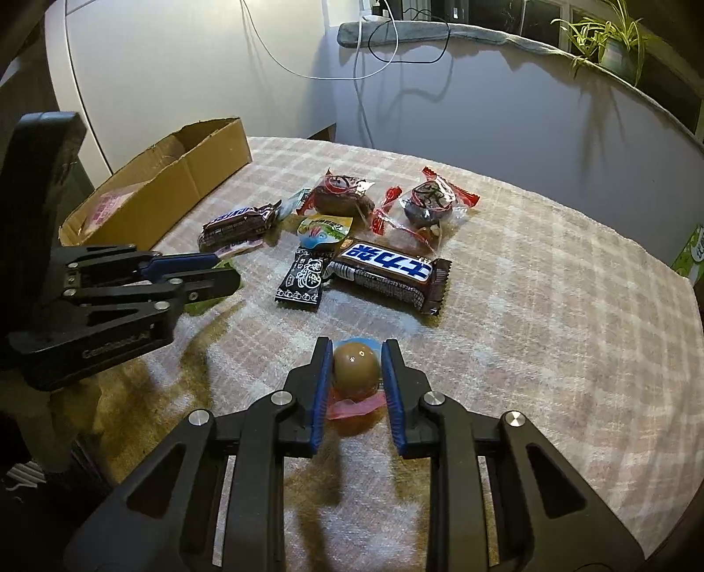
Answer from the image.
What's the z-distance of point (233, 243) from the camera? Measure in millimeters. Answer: 211 millimeters.
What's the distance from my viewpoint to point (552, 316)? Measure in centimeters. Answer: 14.9 centimeters.
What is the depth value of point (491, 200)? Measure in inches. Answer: 9.1 inches.
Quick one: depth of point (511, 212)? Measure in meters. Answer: 0.218 meters.
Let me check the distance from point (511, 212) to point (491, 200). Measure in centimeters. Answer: 2.3 centimeters.
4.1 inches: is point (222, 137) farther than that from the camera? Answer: Yes.
